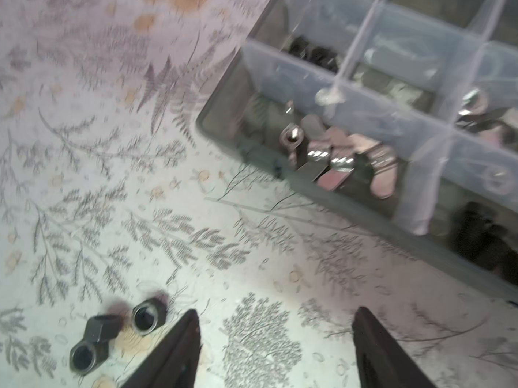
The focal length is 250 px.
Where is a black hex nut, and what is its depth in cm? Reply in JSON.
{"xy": [87, 354], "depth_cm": 17.8}
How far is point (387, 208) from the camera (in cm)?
19.0
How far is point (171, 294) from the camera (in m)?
0.19
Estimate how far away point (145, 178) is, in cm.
21.5
